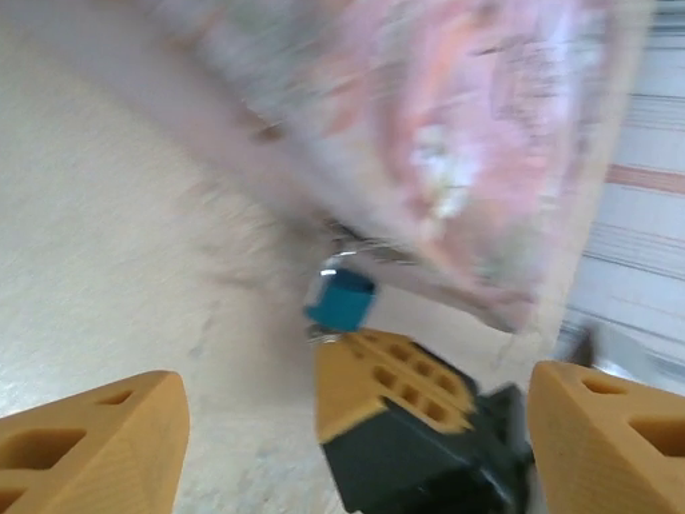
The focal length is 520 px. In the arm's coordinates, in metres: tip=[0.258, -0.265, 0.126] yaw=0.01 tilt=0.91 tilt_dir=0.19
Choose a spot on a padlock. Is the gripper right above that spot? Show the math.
Padlock: pixel (338, 298)
Spot straight below the gripper: (62, 238)
Gap right in the picture: about 0.079 m
Gap up in the picture: about -0.038 m
Picture right, in the arm's axes = (cos(yaw), sin(yaw)) = (cos(0.01), sin(0.01)) = (1.000, 0.010)
Picture up, in the arm's axes = (-sin(yaw), cos(yaw)) = (-0.010, 1.000)
Move = gap right * picture right + gap up * picture up = 0.079 * (1.000, 0.010) + (-0.038) * (-0.010, 1.000) = (0.079, -0.037) m
Target = tip + move = (0.258, -0.265) + (0.079, -0.037) = (0.337, -0.302) m
Length of the move = sqrt(0.079^2 + (-0.037)^2) = 0.087 m
Lined up (within 0.02 m)? 0.087 >= 0.02, so no
